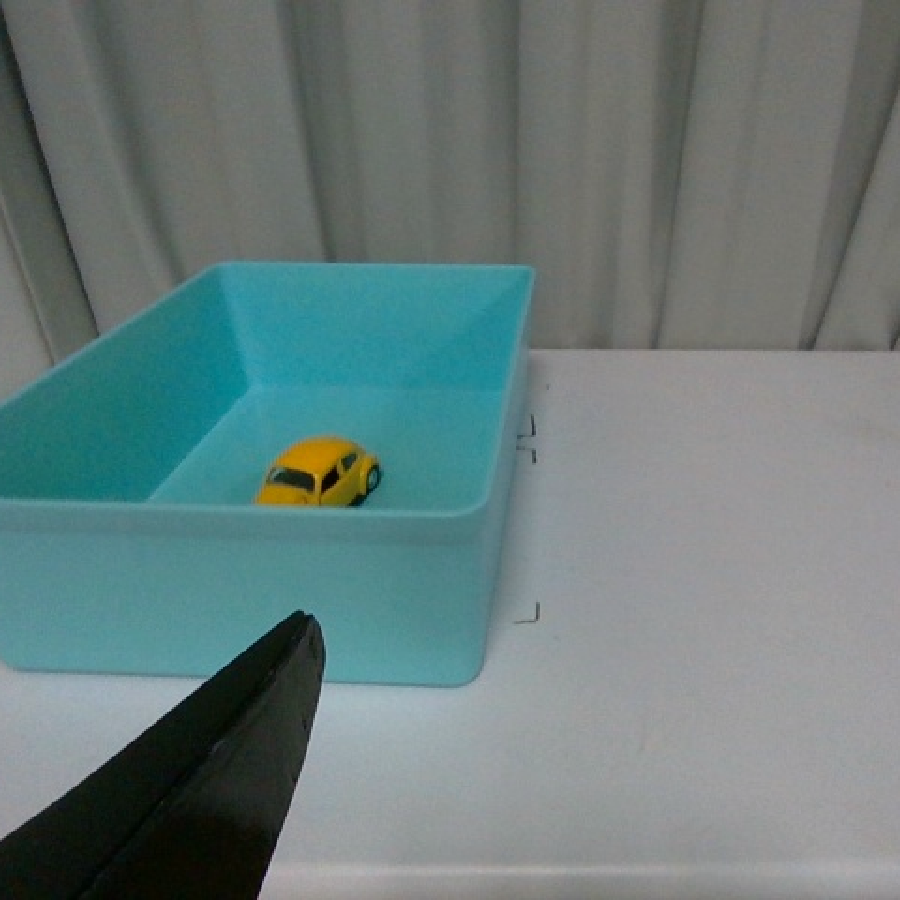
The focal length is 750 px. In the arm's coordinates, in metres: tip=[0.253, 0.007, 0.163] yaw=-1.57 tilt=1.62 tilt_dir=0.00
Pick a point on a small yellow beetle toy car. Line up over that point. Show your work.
Small yellow beetle toy car: pixel (317, 471)
Going straight down, the gripper lands: below the image
Offset right in the image ≈ -0.128 m
Offset up in the image ≈ 0.280 m
Image right, in the arm's axes = (cos(yaw), sin(yaw)) = (cos(-1.57), sin(-1.57)) = (0.001, -1.000)
Image up, in the arm's axes = (-sin(yaw), cos(yaw)) = (1.000, 0.001)
Move = offset right * image right + offset up * image up = -0.128 * (0.001, -1.000) + 0.280 * (1.000, 0.001) = (0.280, 0.128) m
New position = tip + move = (0.253, 0.007) + (0.280, 0.128) = (0.533, 0.135) m
Distance to move = sqrt(0.280^2 + 0.128^2) = 0.308 m
Lined up already (within 0.02 m)? 0.308 >= 0.02, so no
